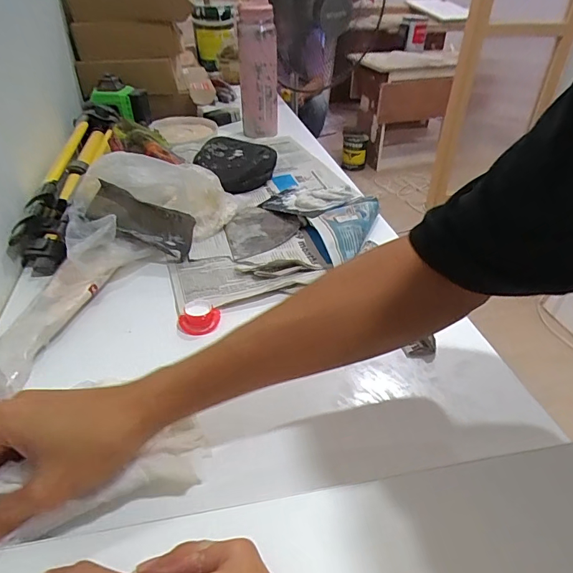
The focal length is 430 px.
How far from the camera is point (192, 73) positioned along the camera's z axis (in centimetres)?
120.7

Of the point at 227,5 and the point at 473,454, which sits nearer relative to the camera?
the point at 473,454

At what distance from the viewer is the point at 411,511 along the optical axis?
0.939ft

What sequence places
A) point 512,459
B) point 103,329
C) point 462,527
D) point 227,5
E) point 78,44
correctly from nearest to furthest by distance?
point 462,527 < point 512,459 < point 103,329 < point 78,44 < point 227,5

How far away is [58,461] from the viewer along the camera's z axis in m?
0.256

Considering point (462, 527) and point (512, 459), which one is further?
point (512, 459)

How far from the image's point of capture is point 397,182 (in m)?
2.749

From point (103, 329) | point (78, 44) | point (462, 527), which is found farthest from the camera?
point (78, 44)

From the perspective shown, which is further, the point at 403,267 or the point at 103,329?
the point at 103,329

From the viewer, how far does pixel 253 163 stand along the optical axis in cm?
74.5

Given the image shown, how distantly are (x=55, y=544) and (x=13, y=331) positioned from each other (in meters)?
0.232

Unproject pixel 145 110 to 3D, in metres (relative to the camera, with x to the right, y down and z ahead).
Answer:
(-0.302, -0.376, 0.921)

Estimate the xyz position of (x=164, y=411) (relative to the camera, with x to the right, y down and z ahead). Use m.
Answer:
(-0.079, 0.081, 0.278)

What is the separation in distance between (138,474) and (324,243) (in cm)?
34.9

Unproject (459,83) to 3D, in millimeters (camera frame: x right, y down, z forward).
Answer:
(875, -1027, 2181)

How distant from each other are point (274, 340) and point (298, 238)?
307 millimetres

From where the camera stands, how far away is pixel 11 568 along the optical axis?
257mm

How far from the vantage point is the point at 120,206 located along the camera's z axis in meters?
0.546

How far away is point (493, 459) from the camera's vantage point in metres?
0.313

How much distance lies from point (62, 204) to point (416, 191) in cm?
242.7

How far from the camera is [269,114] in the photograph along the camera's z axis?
94.8 centimetres

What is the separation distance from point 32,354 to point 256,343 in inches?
9.64

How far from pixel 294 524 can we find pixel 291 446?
2.70 inches
